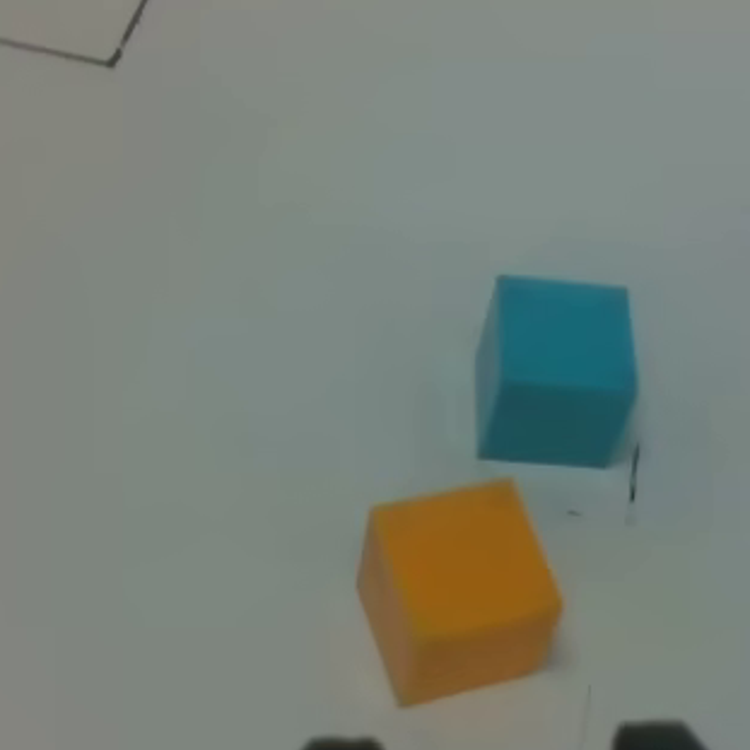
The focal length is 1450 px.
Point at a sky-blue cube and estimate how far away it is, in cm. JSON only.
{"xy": [558, 367], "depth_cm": 41.5}
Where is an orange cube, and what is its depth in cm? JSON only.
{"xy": [461, 587], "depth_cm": 36.8}
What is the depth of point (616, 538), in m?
0.430
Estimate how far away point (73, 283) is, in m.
0.467
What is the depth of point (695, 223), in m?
0.522
